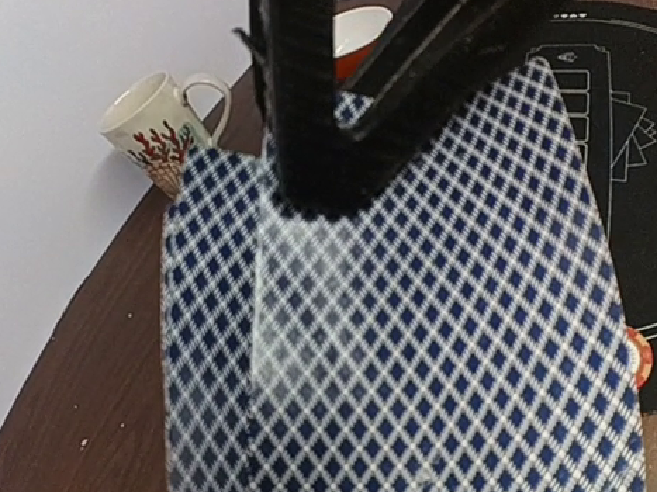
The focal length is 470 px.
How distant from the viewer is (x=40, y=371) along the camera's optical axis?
0.48 meters

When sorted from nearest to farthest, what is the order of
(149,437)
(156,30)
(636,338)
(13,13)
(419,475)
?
(419,475) → (636,338) → (149,437) → (13,13) → (156,30)

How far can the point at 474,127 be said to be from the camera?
0.261 feet

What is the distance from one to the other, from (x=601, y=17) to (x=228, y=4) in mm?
527

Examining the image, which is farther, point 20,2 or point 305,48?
point 20,2

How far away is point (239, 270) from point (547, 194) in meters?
0.05

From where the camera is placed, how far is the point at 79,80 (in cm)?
50.9

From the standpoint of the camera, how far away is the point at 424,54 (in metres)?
0.08

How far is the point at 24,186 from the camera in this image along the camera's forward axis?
0.48 m

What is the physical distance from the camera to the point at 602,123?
1.120 ft

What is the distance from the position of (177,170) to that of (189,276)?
42.7 cm

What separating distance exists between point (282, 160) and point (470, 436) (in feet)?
0.17

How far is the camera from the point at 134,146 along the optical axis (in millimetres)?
436

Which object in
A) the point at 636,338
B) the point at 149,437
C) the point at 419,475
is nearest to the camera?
the point at 419,475

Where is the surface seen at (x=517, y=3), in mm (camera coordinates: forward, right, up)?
(64, 29, 39)

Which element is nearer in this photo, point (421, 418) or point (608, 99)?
point (421, 418)

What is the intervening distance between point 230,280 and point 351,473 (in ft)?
0.11

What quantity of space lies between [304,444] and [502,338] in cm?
3.3

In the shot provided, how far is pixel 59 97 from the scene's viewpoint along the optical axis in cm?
49.2

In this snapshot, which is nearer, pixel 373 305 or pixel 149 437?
pixel 373 305

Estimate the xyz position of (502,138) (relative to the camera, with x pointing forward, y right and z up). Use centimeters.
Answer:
(7.7, 3.0, 1.9)

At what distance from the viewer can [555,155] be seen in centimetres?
7.3

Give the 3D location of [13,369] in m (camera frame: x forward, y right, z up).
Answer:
(0.478, -0.387, -0.144)
